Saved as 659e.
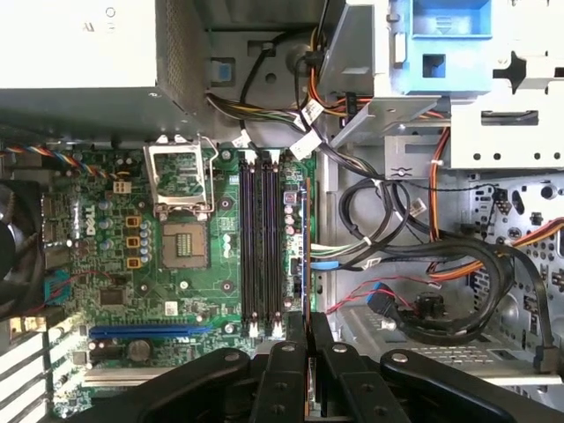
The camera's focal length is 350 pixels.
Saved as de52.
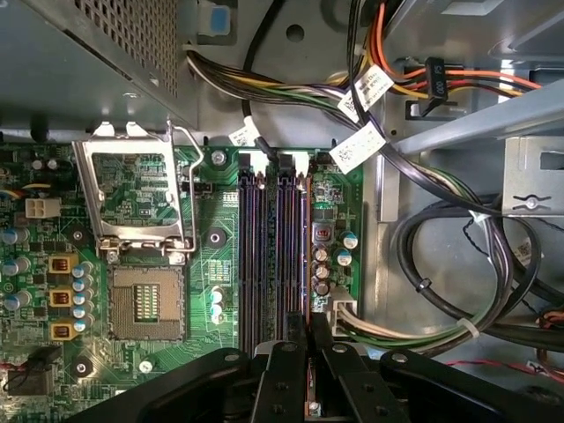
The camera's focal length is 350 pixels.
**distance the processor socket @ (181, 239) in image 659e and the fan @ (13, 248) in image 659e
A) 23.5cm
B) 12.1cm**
B

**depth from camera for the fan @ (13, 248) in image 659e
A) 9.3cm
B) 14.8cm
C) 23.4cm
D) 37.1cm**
C

